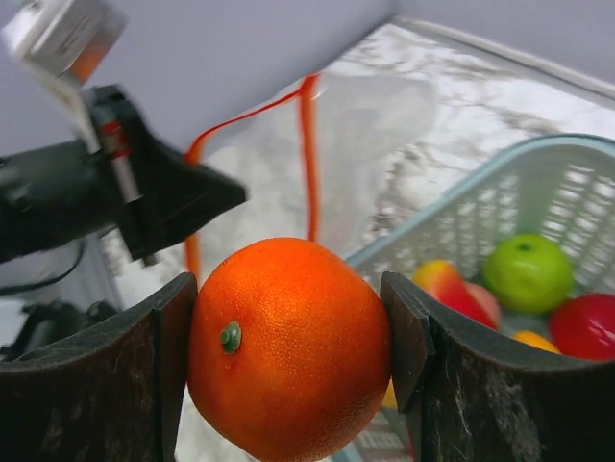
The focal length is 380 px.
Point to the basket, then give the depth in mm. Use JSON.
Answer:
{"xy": [567, 159], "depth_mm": 299}

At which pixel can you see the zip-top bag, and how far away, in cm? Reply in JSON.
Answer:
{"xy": [384, 135], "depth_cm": 59.6}

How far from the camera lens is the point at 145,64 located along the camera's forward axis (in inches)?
23.44

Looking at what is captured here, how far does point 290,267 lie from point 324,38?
2.388 ft

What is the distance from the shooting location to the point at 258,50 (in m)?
0.681

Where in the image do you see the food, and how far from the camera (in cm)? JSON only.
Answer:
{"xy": [528, 272], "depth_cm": 34.2}

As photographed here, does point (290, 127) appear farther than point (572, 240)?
Yes

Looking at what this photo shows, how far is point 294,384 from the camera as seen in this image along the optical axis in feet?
0.340

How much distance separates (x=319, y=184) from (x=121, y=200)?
39.4cm

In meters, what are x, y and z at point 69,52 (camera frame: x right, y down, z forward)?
(-0.108, -0.081, 0.169)

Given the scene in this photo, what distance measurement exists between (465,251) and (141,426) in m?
0.347

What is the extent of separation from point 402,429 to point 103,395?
1.094ft

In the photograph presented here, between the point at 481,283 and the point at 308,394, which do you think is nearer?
the point at 308,394

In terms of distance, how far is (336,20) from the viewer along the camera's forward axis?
0.726 metres

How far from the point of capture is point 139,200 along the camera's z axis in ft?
0.748

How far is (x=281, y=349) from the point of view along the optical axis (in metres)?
0.107

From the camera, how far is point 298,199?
1.915 ft

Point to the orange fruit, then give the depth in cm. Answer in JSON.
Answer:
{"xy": [289, 361], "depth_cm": 10.6}

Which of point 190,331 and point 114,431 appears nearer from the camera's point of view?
point 114,431

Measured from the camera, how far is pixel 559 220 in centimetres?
35.3

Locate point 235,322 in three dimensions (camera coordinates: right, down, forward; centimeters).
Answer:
(-2.2, 2.7, 11.3)
